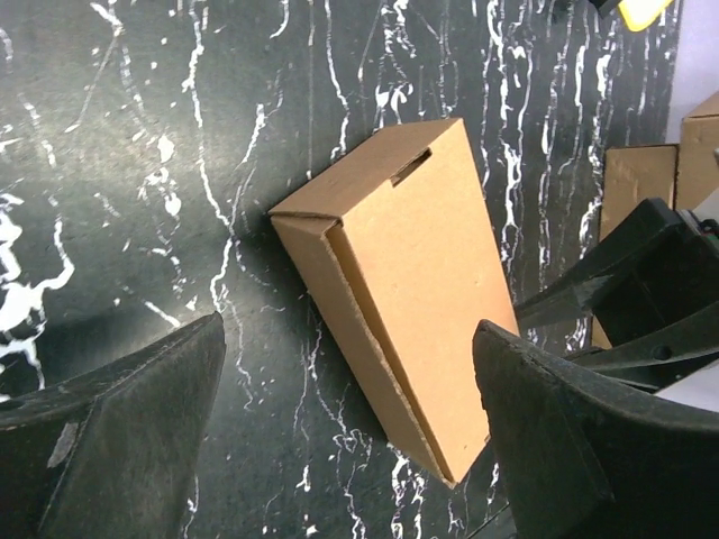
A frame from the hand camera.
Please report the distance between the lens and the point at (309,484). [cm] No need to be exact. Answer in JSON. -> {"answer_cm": 25}
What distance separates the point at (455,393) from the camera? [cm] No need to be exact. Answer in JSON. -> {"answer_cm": 24}
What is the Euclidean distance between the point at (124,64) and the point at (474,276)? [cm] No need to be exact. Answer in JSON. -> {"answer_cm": 18}
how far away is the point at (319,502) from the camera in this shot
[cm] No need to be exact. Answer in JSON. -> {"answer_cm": 25}
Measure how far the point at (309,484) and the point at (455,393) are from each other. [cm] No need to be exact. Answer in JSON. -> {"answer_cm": 10}
